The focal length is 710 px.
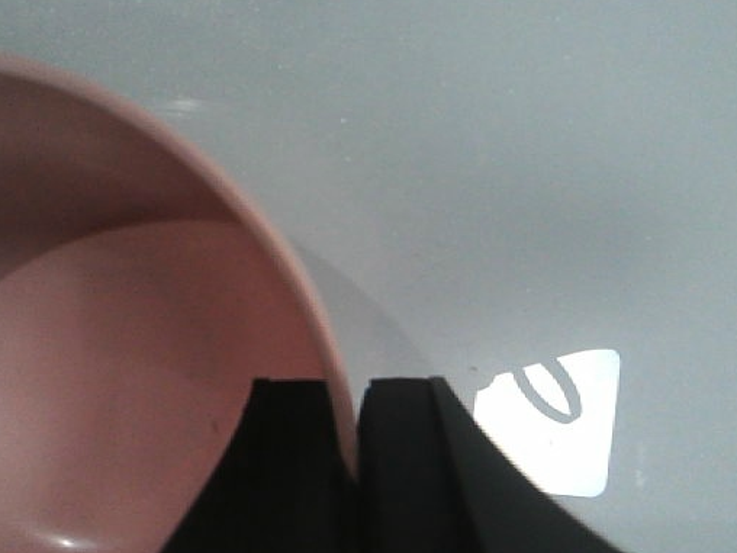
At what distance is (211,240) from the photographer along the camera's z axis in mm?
154

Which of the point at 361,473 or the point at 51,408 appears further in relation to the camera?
the point at 51,408

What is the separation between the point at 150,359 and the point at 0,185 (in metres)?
0.048

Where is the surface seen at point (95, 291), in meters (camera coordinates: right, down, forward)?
(-0.061, 0.003, 0.157)

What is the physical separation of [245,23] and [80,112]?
51mm

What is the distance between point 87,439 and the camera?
160mm

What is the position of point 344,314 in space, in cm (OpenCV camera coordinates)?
(-0.6, 0.9, 17.7)

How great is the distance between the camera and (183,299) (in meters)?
0.156

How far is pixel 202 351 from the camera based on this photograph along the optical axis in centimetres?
15.7

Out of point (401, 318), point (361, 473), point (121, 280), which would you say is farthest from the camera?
point (401, 318)

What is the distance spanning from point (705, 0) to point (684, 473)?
0.362ft

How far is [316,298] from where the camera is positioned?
0.167m

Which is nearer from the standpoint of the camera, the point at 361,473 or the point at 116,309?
the point at 361,473

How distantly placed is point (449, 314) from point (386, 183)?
0.035 meters

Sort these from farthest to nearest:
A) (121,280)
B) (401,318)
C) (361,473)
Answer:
(401,318) → (121,280) → (361,473)

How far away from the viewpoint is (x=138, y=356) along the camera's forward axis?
158 millimetres

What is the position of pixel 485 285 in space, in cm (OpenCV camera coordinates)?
(2.8, 0.2, 17.4)

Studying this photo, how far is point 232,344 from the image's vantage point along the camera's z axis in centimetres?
15.7

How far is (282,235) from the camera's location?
0.171 metres

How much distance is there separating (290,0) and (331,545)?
5.06 inches

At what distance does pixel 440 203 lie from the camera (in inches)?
6.75

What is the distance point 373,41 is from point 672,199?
0.078 meters
